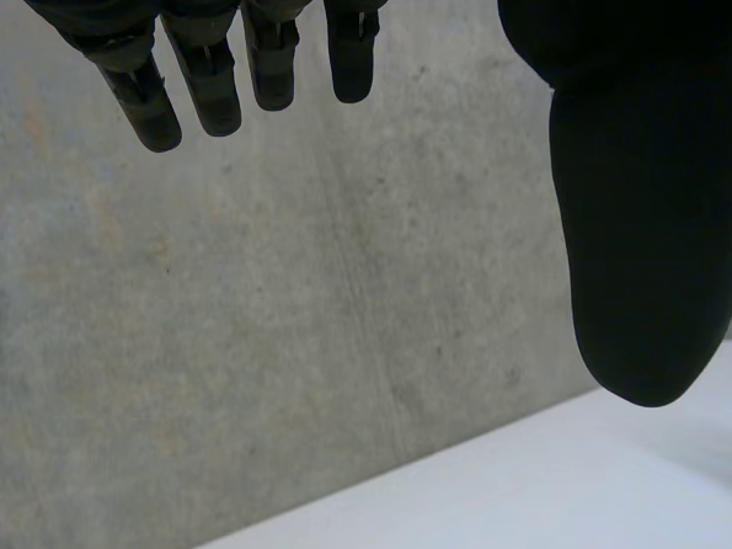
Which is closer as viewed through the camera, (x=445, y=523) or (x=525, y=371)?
(x=445, y=523)

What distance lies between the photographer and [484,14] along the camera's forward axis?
761mm

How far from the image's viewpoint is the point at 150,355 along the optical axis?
0.642 metres

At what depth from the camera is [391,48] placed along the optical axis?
0.725 metres

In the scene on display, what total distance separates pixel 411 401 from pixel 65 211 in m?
0.543

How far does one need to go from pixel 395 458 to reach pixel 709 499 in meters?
0.396

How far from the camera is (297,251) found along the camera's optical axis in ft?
2.267

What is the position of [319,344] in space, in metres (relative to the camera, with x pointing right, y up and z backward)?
(-0.068, -0.101, -0.699)

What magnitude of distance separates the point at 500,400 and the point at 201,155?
1.909 ft

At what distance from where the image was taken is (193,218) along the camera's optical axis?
0.655m

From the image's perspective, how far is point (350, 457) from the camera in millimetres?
710

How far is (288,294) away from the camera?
2.257ft

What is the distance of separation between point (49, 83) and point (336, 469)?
2.111 feet

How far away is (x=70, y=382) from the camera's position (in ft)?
2.029

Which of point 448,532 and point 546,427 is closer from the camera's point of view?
point 448,532

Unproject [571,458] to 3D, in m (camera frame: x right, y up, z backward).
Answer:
(0.270, -0.242, -0.625)

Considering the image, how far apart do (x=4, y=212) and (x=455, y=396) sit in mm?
666

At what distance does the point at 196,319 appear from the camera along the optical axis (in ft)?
2.154

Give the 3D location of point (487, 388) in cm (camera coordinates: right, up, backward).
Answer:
(19.4, -18.2, -76.6)

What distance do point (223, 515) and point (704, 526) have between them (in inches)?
22.51
